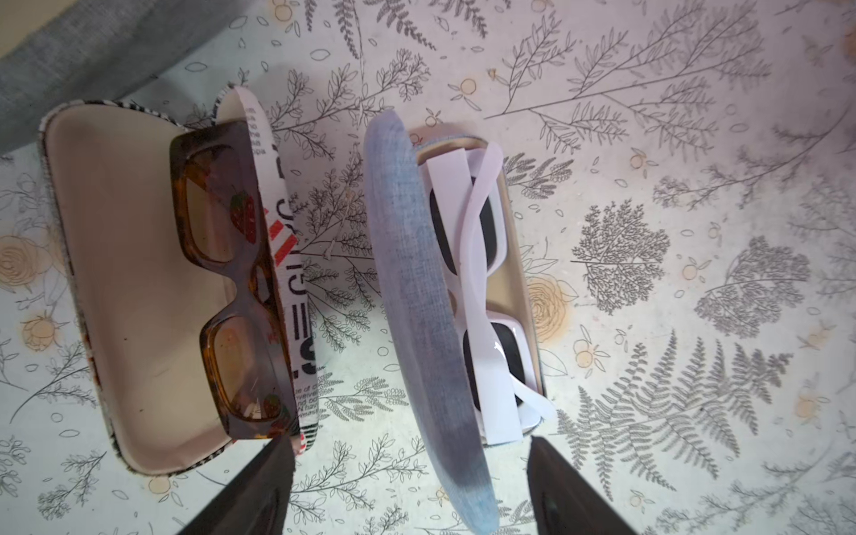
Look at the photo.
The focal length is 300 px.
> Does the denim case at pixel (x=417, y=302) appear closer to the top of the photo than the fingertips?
yes
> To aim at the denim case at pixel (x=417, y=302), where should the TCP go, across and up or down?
left: 0 centimetres / up: 4 centimetres
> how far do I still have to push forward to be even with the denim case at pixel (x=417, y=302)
2 centimetres
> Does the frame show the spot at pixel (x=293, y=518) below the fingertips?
yes
